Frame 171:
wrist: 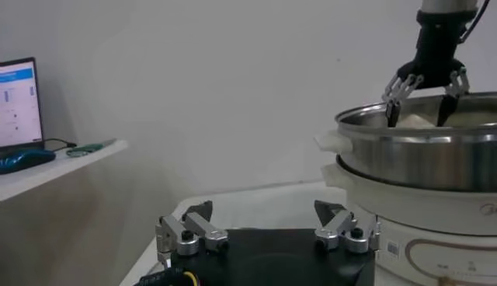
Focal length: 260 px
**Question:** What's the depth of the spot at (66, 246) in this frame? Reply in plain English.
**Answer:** I'd estimate 86.7 cm.

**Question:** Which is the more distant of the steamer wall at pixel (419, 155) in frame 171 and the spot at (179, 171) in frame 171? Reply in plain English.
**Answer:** The spot at (179, 171) in frame 171, by depth.

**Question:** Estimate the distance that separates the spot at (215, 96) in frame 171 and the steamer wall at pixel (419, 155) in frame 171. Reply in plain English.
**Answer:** About 53.5 cm, straight-line.

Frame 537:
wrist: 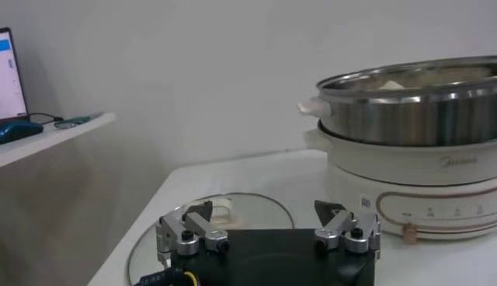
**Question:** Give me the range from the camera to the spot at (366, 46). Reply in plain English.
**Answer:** I'd estimate 67.5 cm.

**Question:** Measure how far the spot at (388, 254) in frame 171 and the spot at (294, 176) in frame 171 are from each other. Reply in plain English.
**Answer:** 41.0 cm

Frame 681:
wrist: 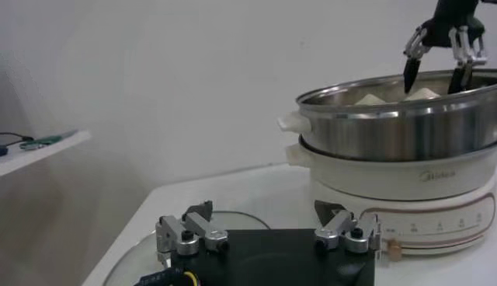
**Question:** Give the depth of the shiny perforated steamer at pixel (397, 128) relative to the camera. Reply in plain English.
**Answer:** 29.2 cm from the camera.

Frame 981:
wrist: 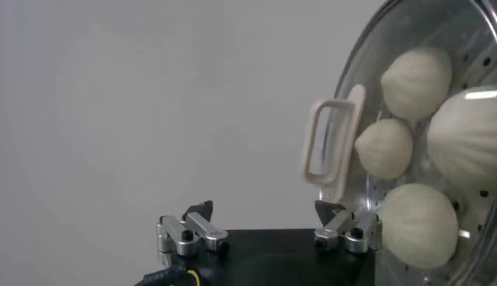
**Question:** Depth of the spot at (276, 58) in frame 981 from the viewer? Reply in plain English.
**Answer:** 55.1 cm.

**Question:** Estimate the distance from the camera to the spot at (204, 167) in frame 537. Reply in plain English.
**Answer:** I'd estimate 76.9 cm.

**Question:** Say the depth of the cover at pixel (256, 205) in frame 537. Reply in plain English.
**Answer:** Around 51.0 cm.

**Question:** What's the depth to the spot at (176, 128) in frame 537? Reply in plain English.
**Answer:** It's 77.2 cm away.

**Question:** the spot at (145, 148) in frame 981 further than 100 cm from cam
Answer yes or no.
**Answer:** No

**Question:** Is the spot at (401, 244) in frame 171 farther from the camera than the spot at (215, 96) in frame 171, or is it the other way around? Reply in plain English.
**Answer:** The spot at (215, 96) in frame 171, by depth.

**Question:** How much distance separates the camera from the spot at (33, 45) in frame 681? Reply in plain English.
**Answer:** 66.4 cm or so.

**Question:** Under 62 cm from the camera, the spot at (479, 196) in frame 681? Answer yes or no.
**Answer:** Yes

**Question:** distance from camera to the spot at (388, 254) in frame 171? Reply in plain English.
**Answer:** The spot at (388, 254) in frame 171 sits about 34.5 cm away.

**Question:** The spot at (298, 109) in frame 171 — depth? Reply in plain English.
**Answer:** I'd say 70.2 cm.

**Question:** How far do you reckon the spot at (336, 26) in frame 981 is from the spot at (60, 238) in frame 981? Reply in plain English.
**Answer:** roughly 76.5 cm

